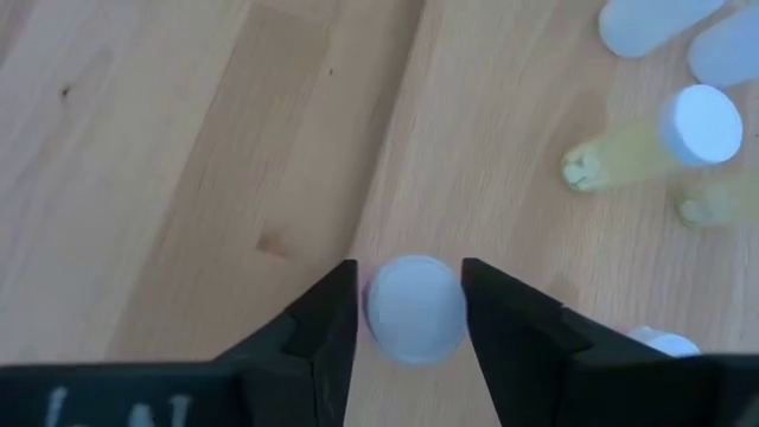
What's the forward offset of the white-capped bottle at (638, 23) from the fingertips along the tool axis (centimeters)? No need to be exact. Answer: 10
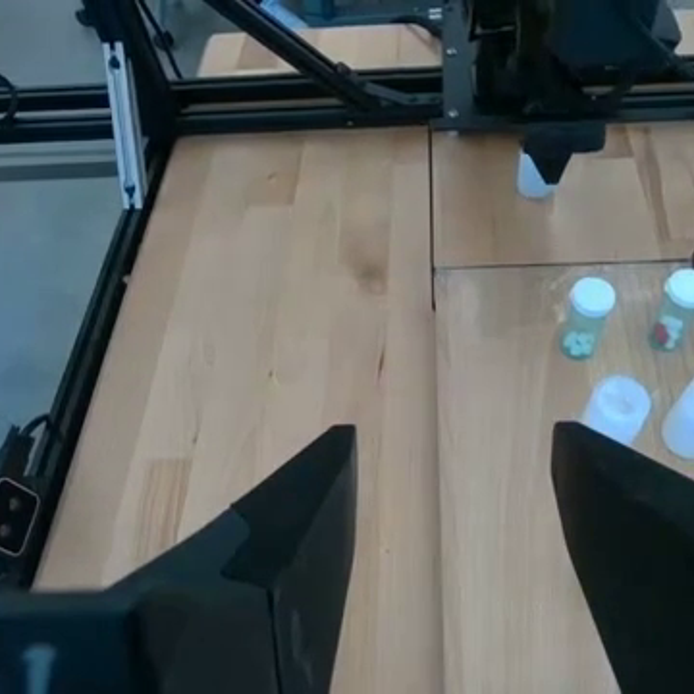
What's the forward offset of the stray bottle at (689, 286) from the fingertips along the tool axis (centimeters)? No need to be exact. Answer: 28
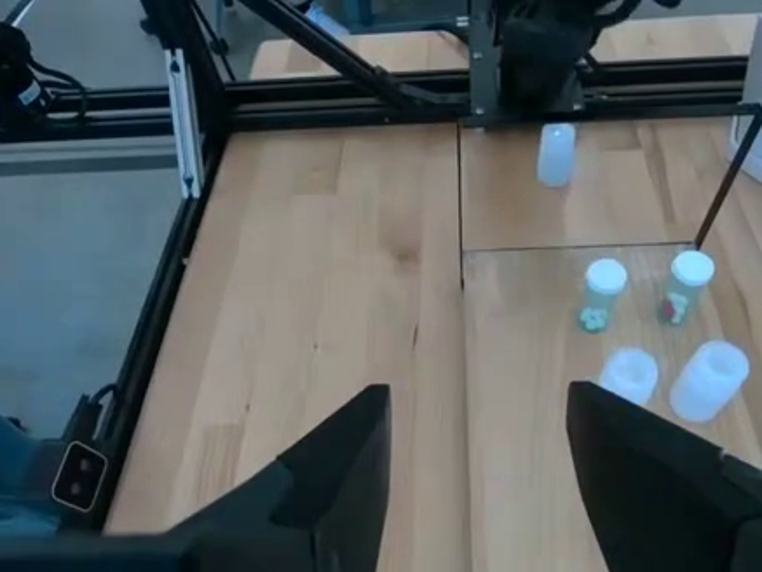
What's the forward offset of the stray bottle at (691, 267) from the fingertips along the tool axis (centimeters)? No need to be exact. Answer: 28
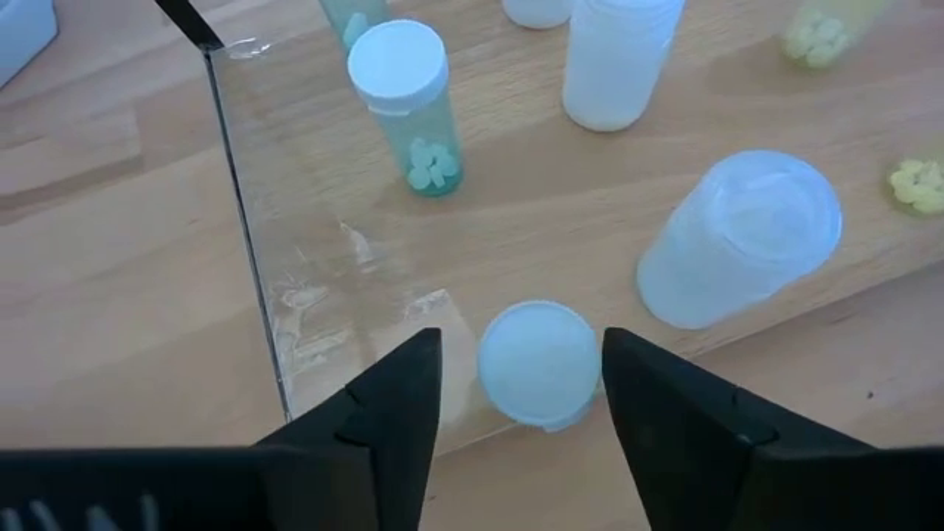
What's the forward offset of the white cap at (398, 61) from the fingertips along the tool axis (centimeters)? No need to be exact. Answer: 4
